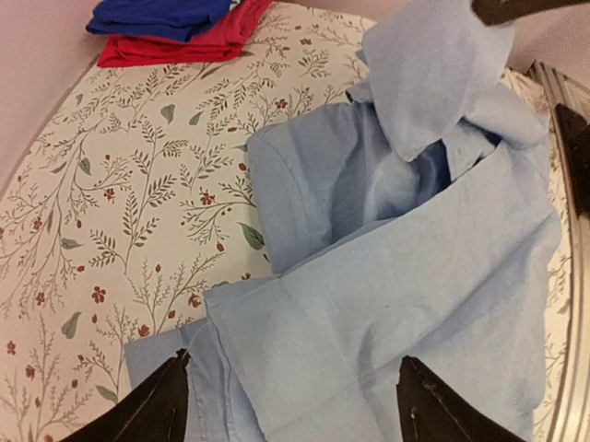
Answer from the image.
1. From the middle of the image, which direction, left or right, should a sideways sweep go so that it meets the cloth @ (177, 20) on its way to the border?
left
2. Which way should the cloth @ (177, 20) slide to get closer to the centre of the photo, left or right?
right
